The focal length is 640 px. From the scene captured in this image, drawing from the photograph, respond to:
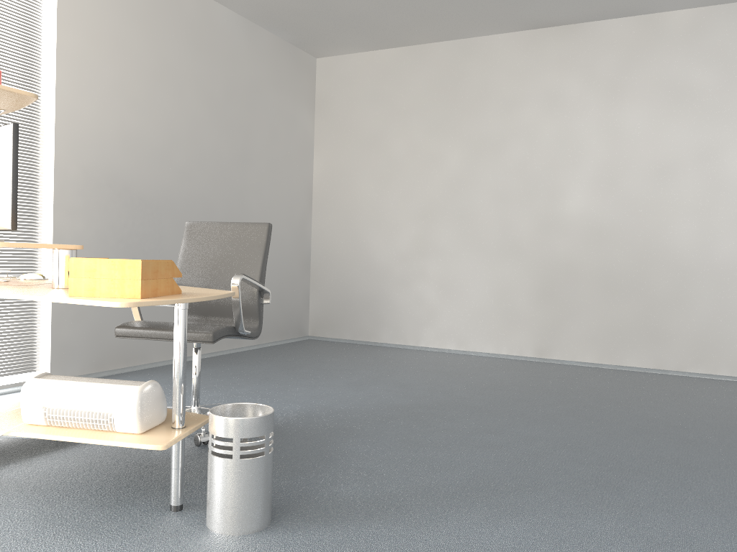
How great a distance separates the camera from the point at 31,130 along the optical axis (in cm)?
398

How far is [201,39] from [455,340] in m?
3.48

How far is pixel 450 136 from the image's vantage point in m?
6.12

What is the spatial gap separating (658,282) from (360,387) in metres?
2.75

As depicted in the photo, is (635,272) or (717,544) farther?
(635,272)

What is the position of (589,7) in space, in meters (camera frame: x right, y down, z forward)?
(1.81, -2.20, 5.23)

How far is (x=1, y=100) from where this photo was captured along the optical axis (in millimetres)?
2550

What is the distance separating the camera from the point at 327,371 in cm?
488

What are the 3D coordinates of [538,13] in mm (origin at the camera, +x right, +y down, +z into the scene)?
(1434, -2217, 5379)

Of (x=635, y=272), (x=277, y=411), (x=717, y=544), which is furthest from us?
(x=635, y=272)

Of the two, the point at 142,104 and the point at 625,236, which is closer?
the point at 142,104

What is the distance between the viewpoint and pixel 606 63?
5479mm

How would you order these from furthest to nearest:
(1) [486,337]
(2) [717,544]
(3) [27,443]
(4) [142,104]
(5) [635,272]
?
(1) [486,337] > (5) [635,272] > (4) [142,104] > (3) [27,443] > (2) [717,544]

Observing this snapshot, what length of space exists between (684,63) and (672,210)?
120 centimetres

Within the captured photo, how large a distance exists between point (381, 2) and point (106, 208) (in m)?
2.75

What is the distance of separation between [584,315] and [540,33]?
255cm

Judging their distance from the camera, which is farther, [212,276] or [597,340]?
[597,340]

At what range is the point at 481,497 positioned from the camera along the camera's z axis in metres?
2.36

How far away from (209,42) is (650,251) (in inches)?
160

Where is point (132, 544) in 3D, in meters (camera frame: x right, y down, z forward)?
(-0.70, 0.80, 1.90)

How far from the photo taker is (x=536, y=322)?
5.77 m

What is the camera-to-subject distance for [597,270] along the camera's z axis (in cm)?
553

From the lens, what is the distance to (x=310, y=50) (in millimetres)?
6532
